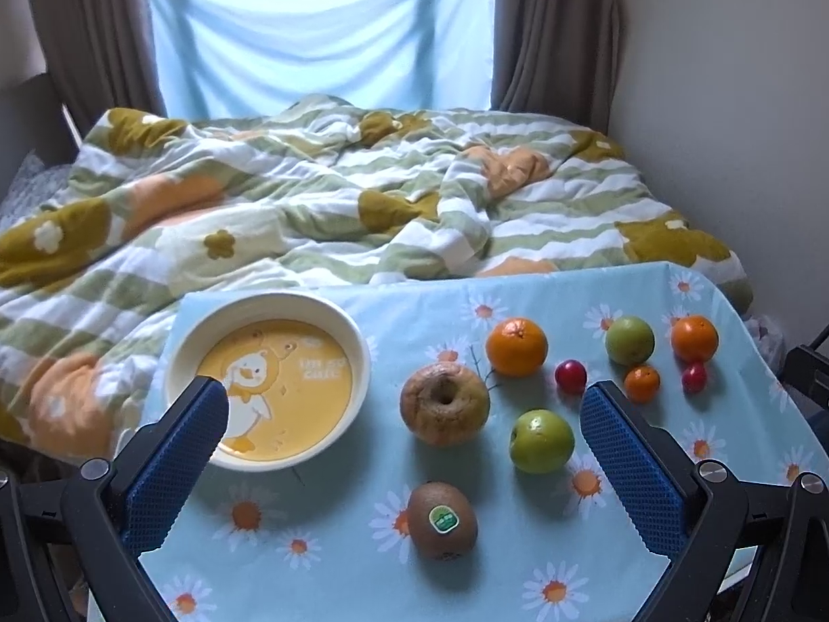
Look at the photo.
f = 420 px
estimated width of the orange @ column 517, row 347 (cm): 5.7
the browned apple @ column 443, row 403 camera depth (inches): 12.2
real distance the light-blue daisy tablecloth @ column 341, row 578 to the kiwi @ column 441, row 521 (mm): 91
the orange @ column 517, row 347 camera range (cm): 35.8
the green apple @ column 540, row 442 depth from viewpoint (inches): 11.1
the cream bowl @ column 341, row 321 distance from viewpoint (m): 0.399
